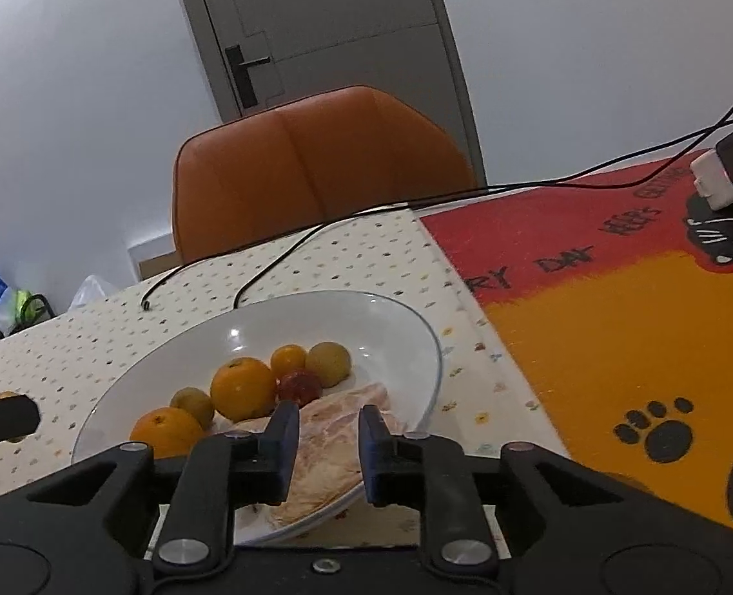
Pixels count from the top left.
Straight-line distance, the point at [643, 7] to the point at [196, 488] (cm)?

91.4 cm

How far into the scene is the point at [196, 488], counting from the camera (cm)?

7.0 cm

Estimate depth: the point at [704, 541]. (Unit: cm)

5.0 cm

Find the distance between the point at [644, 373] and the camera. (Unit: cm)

23.2 cm

